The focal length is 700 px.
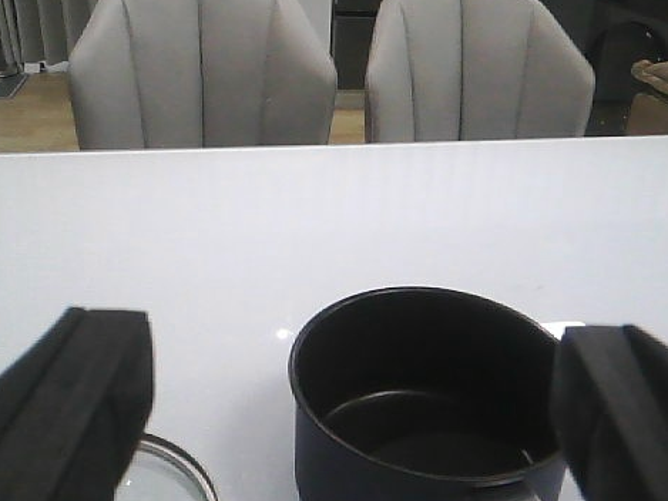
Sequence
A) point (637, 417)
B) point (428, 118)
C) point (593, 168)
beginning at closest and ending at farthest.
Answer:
1. point (637, 417)
2. point (593, 168)
3. point (428, 118)

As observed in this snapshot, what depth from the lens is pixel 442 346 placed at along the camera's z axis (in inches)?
18.91

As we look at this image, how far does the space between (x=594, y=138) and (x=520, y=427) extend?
2.251ft

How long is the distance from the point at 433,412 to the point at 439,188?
0.402 m

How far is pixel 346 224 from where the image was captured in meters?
0.748

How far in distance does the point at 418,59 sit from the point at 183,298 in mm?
907

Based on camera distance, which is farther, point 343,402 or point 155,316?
point 155,316

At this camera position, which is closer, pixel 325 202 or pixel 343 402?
pixel 343 402

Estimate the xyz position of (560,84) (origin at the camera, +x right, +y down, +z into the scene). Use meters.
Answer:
(0.450, -0.330, 1.359)

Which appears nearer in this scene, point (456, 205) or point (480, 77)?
point (456, 205)

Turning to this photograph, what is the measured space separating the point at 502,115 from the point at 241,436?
3.641 feet

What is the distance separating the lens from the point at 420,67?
1.366 m

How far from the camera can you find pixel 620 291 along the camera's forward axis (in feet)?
2.144

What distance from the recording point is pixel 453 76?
1405mm

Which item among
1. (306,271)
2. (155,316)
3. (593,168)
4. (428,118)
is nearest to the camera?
(155,316)

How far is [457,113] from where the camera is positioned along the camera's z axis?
1.432m

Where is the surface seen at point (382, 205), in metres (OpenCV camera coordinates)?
(0.055, -0.051, 0.790)

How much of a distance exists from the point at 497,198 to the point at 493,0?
2.396ft

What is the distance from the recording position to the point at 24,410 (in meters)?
0.084

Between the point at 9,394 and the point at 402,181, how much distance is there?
782 mm

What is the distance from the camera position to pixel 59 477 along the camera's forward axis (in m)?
0.076

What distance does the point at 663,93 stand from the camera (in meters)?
1.759

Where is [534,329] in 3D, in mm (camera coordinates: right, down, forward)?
(124, 49, 434)
